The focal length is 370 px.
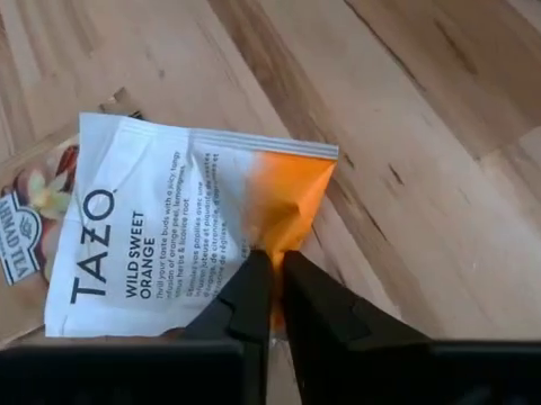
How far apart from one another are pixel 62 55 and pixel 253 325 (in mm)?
102

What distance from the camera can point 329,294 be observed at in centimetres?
7.7

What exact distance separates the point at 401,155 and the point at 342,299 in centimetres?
4.1

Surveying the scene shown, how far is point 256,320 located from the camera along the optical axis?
0.213ft

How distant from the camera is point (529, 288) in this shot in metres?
0.084

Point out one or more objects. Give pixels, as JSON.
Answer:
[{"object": "white-and-orange sachet", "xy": [184, 230]}, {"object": "brownish sachet", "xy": [19, 241]}]

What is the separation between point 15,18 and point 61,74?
3.1cm

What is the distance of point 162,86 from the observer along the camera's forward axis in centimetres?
10.4

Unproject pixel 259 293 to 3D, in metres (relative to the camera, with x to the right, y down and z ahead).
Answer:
(-0.002, 0.019, 0.077)

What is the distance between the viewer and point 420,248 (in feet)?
0.288

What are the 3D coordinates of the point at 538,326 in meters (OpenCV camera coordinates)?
(0.058, 0.027, 0.083)

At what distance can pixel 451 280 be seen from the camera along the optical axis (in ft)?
0.281

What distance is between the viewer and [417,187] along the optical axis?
9.1cm

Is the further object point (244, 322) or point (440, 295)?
point (440, 295)

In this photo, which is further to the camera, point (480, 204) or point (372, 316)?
point (480, 204)

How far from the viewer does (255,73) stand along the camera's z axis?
0.103 m
